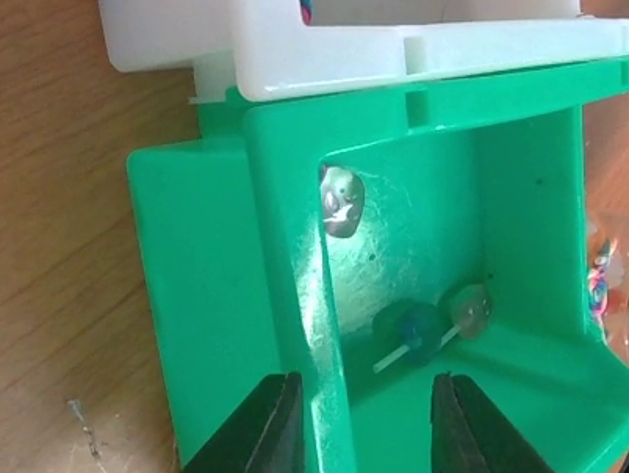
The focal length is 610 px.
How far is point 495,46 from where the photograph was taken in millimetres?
124

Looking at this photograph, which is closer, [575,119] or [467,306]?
[575,119]

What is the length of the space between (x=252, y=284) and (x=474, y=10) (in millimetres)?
175

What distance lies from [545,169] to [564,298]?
52 mm

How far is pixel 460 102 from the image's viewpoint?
0.120m

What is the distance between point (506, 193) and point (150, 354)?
5.79 inches

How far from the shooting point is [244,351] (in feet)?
0.408

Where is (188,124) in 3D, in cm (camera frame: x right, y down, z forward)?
(-3.4, -3.1, 17.0)

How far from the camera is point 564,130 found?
216 millimetres

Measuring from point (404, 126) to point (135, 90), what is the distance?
0.081 metres

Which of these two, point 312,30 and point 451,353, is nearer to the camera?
point 312,30

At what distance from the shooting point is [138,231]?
0.162 m

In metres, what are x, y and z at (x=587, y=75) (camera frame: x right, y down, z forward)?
(0.071, -0.041, 0.150)

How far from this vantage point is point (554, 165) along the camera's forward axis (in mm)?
223

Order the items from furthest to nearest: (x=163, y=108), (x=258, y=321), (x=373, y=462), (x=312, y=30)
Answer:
(x=373, y=462) → (x=163, y=108) → (x=258, y=321) → (x=312, y=30)

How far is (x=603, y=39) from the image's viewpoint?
15.3 centimetres

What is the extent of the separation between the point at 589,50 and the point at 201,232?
107 mm

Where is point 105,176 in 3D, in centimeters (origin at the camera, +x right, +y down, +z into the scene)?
(-5.2, -1.5, 15.7)

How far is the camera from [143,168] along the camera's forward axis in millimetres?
150

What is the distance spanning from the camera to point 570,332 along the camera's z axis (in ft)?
0.779

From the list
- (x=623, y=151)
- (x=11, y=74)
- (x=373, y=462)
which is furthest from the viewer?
(x=623, y=151)

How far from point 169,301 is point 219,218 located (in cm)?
4.2

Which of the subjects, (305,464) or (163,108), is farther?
(163,108)
